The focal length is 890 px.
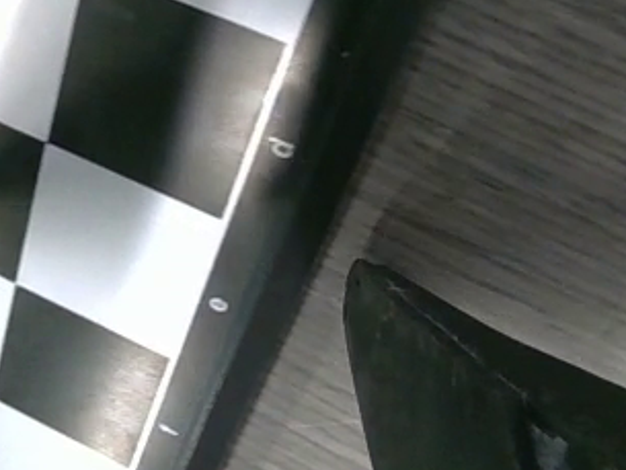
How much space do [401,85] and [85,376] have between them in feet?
0.268

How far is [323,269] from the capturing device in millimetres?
163

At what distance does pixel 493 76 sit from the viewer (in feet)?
0.458

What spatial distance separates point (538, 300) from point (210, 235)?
0.180ft

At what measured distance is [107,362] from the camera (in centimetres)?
16.7

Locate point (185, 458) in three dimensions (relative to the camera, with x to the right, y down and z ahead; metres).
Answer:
(-0.025, 0.044, 0.176)

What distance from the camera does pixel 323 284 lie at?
165 mm

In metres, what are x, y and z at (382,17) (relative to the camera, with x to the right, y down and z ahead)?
(0.009, -0.031, 0.129)

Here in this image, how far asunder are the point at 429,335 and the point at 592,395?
0.022m

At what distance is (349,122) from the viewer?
0.139 metres

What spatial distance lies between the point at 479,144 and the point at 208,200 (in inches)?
1.70

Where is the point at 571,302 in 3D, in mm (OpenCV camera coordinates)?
(40, 11, 156)

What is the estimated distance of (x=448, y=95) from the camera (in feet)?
0.467

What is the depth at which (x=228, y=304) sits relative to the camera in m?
0.155

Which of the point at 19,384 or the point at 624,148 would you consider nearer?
the point at 624,148

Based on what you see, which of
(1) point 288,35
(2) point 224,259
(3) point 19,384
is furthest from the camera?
(3) point 19,384

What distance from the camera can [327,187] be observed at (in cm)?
14.6

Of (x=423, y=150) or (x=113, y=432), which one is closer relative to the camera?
(x=423, y=150)

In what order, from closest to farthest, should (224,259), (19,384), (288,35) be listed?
1. (288,35)
2. (224,259)
3. (19,384)

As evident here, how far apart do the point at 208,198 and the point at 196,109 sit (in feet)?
0.051

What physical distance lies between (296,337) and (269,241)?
0.031 metres

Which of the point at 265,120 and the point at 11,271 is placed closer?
the point at 265,120

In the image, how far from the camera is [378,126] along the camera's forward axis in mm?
147
